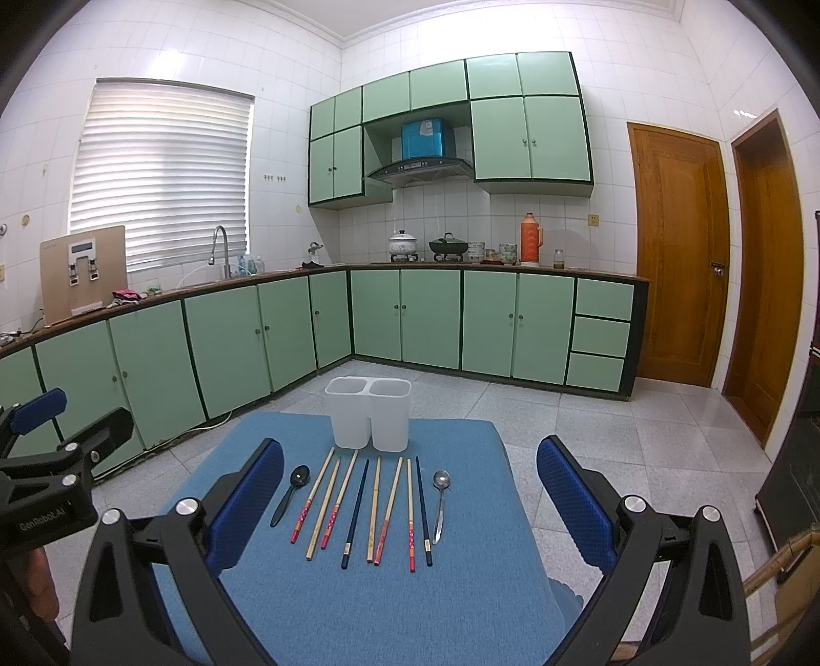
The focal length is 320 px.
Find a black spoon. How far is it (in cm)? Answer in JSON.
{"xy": [300, 475], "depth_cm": 47.2}
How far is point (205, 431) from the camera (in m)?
1.439
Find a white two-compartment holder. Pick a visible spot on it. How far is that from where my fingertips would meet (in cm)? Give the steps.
Where the fingertips would meet: at (412, 435), depth ≈ 12.9 cm
White two-compartment holder: at (365, 406), depth ≈ 53.8 cm
Ahead = object depth - fingertip depth = 53.8 - 12.9 = 40.9 cm
Right of the fingertips ≈ -7.8 cm
Down from the fingertips ≈ 6.3 cm
Total distance = √(ahead² + right² + down²) = √(40.9² + (-7.8)² + 6.3²) = 42.1 cm
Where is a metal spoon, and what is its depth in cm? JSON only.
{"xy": [442, 477], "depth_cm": 47.6}
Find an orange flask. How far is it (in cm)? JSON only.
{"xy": [531, 230], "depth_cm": 175.0}
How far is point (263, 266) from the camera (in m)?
2.222
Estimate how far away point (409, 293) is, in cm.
220.2
